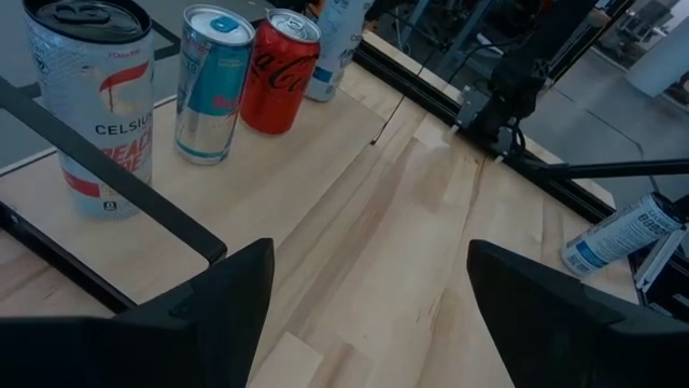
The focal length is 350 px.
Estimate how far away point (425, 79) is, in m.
0.798
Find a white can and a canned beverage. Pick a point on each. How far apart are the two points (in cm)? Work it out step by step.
White can: pixel (649, 219), depth ≈ 46.5 cm
Canned beverage: pixel (219, 31), depth ≈ 25.9 cm
Offset in the image plane ≈ 52.7 cm
Depth offset = 46.5 - 25.9 = 20.6 cm
Total distance = sqrt(offset in the image plane^2 + depth offset^2) = sqrt(52.7^2 + 20.6^2) = 56.6 cm
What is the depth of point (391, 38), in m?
3.052
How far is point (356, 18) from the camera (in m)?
0.400
